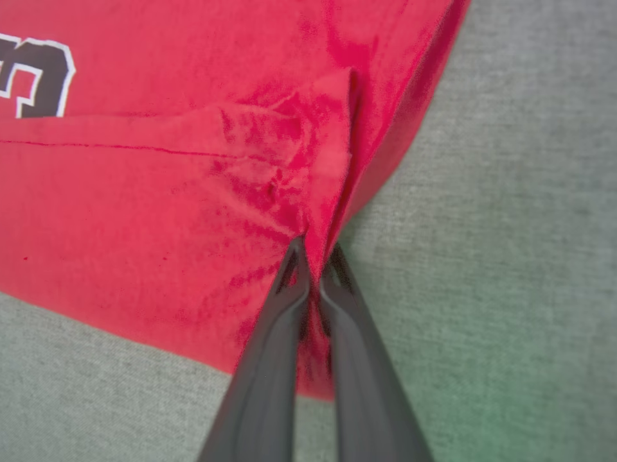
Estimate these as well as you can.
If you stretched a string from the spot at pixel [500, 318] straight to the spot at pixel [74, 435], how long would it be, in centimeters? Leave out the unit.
17.3
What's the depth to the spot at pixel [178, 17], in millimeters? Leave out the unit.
113
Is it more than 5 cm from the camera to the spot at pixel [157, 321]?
Yes
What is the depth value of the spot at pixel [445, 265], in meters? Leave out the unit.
0.088
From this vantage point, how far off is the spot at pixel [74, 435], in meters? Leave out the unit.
0.131
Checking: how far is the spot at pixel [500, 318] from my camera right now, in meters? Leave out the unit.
0.084
